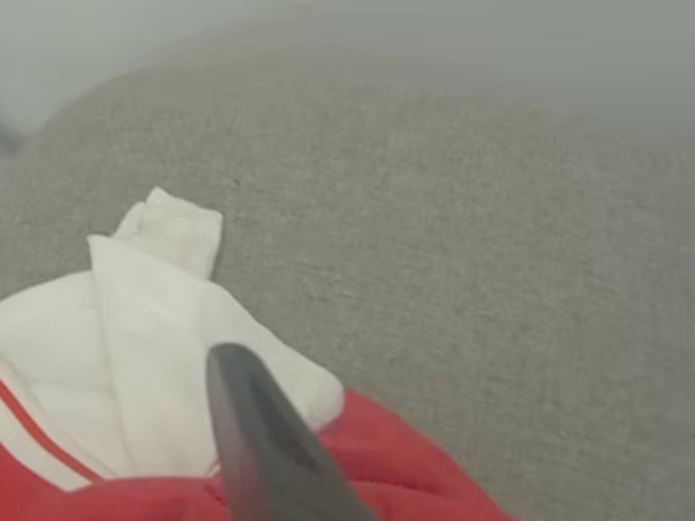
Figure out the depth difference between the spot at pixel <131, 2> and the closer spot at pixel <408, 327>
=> 25.6 cm
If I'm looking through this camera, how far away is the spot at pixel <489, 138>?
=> 33.1 cm
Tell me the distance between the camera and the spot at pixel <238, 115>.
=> 33.7 cm
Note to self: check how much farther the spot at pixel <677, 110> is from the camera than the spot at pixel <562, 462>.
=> 25.3 cm
